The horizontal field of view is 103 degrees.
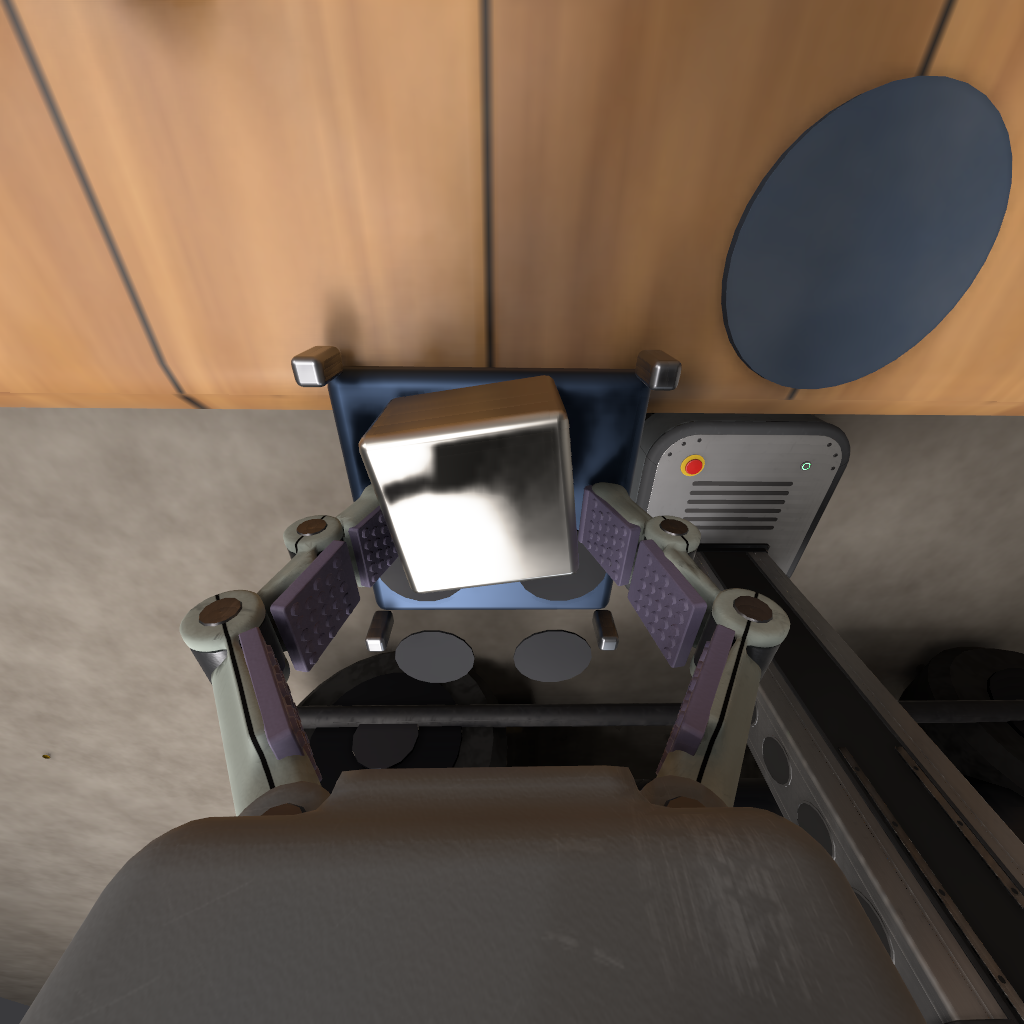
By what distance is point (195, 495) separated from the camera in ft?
3.658

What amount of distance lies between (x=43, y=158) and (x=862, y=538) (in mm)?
1647

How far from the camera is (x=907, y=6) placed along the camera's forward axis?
3.45 inches

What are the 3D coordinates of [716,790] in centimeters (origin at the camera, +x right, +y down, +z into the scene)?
(3.3, 4.5, 6.5)

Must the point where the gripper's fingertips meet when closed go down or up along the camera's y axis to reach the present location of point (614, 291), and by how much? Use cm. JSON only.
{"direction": "up", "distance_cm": 6.5}

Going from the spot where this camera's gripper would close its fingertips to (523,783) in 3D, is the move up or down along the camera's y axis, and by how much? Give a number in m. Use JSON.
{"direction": "down", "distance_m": 0.032}

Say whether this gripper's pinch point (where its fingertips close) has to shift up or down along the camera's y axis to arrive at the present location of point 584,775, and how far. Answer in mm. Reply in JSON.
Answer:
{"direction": "down", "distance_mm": 32}

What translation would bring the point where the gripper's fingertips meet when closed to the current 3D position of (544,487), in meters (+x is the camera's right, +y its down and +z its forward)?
(0.014, -0.008, -0.040)

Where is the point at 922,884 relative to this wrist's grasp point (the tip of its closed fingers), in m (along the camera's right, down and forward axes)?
(0.439, 0.391, 0.290)

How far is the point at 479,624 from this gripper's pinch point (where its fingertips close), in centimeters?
132.9

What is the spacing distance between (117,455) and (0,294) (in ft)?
4.205

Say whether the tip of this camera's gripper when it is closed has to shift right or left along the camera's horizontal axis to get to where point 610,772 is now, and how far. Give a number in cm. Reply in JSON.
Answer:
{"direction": "right", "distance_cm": 1.8}

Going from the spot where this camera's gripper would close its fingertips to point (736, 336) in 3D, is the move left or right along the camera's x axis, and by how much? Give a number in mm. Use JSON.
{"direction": "right", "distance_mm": 72}

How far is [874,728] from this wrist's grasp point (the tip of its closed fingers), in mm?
739

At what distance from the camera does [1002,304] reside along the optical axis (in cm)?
11.9

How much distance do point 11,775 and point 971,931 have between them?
3.252m

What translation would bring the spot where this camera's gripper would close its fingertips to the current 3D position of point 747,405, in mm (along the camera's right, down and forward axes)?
(87, -39, 0)

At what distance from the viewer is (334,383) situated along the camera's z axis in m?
0.121

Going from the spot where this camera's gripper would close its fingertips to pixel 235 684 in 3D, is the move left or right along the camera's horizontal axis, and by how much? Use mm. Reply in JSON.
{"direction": "left", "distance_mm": 44}

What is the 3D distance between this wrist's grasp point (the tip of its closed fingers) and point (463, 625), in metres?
1.337
